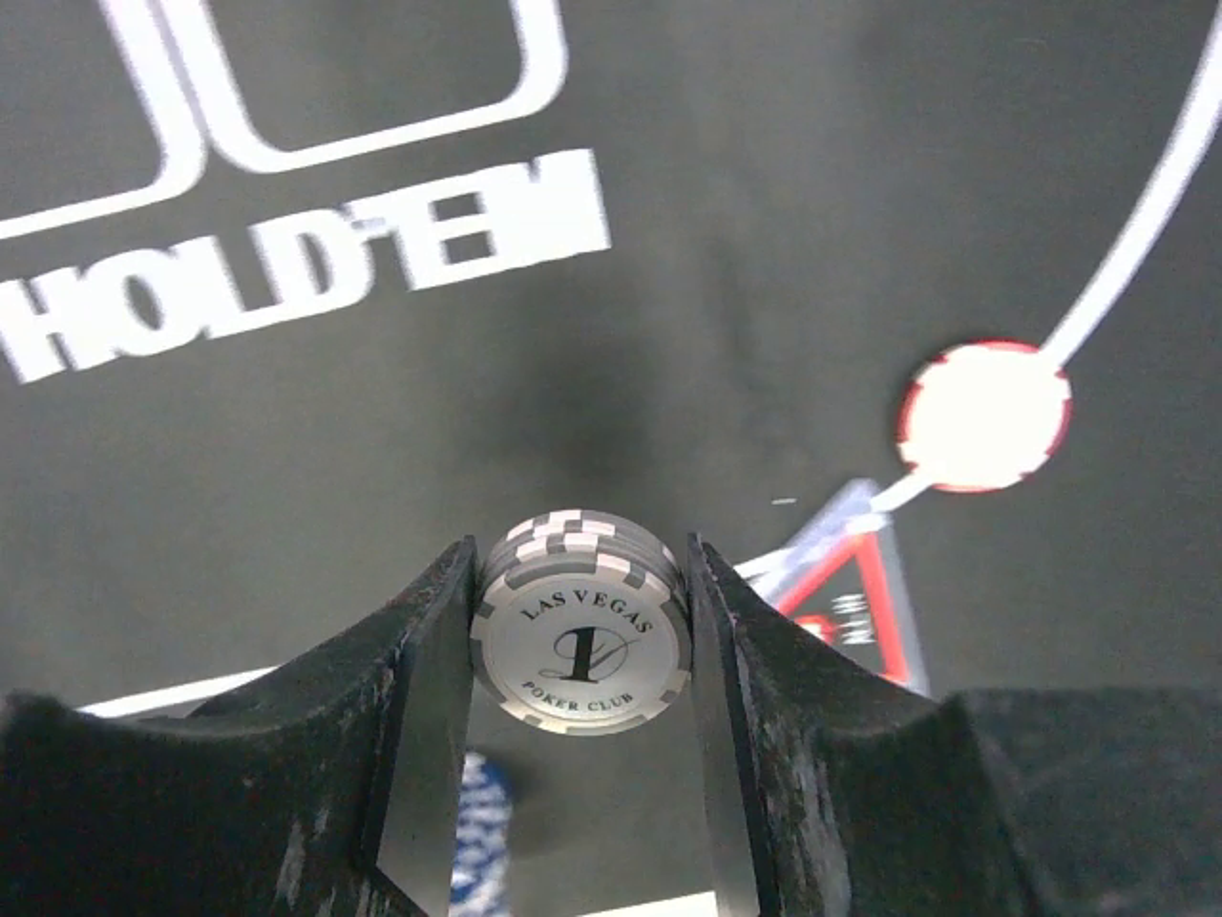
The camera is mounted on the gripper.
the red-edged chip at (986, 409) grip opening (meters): 0.043
